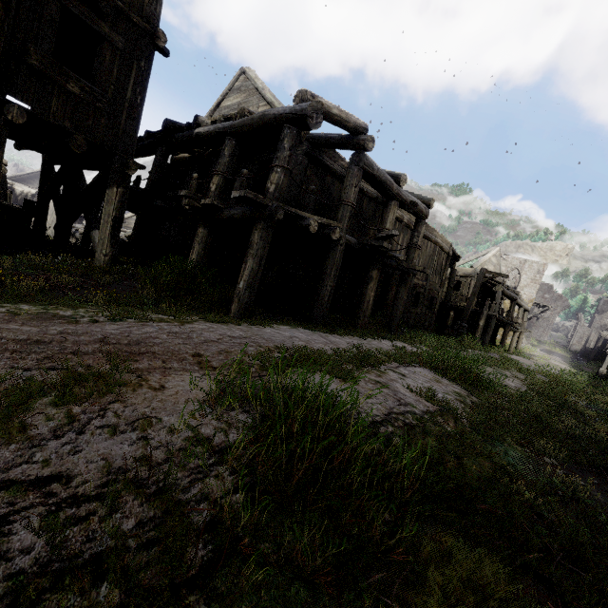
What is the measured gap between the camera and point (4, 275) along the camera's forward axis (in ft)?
16.6

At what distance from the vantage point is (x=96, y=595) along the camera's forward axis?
1.23m

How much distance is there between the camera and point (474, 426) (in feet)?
12.9

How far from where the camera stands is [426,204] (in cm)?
1144

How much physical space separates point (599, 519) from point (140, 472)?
4030 millimetres

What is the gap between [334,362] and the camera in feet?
15.8

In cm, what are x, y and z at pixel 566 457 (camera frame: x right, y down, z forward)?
(370, 216, 428)

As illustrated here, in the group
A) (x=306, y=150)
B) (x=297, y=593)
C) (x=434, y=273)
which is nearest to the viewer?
(x=297, y=593)

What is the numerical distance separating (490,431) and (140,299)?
20.0 feet

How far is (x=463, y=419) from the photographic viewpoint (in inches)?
164

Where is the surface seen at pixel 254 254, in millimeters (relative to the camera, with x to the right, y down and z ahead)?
(-1059, -1059, 6453)

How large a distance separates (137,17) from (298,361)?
26.2 feet

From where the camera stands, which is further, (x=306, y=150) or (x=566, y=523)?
(x=306, y=150)

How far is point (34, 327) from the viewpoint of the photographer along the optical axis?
3209 millimetres

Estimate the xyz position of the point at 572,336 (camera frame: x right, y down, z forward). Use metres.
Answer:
(48.20, 5.89, 54.59)

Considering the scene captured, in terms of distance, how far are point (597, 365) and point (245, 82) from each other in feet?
181

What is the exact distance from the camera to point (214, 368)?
11.3 ft

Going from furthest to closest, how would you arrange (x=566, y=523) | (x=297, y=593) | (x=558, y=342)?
(x=558, y=342), (x=566, y=523), (x=297, y=593)

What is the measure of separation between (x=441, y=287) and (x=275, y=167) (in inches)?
660

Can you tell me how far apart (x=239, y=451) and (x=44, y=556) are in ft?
3.39

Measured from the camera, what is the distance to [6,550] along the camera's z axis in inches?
49.4

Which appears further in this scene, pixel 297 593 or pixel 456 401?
pixel 456 401

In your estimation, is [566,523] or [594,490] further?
[594,490]
